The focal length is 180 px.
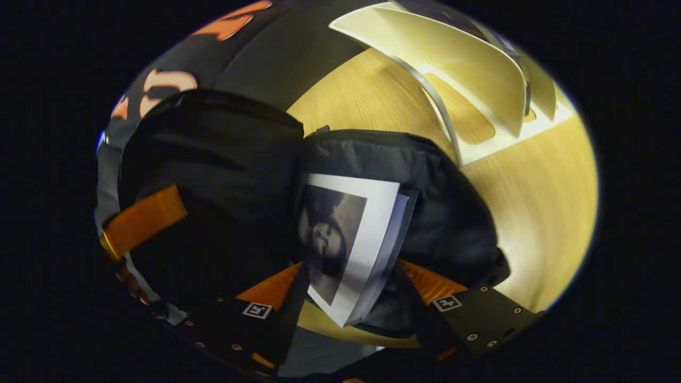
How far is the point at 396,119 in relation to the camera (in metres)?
0.229

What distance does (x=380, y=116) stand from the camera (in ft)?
0.825

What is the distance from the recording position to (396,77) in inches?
9.36

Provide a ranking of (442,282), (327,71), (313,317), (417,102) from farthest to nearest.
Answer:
(327,71), (313,317), (417,102), (442,282)

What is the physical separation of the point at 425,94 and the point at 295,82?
45.2 centimetres

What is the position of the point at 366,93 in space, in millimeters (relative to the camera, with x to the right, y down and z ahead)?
(51, -239, 284)

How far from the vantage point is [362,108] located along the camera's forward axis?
285 mm

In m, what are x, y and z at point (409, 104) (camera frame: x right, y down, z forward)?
(0.106, -0.164, 0.213)

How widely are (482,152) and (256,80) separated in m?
0.612

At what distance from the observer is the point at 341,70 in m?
0.377

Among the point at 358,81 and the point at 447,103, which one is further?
the point at 358,81

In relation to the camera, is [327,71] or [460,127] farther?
[327,71]

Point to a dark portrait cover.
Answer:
[351, 239]

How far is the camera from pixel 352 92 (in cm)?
31.7

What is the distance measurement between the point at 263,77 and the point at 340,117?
345 mm

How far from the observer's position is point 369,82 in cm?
28.4

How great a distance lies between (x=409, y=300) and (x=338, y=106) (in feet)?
1.330

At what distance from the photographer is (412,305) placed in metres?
0.073
